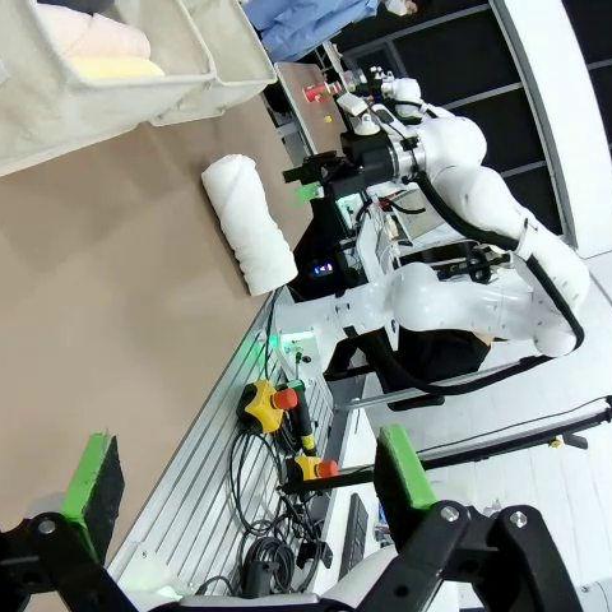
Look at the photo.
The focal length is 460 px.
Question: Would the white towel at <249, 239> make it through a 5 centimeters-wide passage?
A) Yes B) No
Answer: B

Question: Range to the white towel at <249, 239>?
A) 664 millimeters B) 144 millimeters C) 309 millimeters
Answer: A

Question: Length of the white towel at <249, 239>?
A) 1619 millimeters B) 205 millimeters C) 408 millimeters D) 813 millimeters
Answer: B

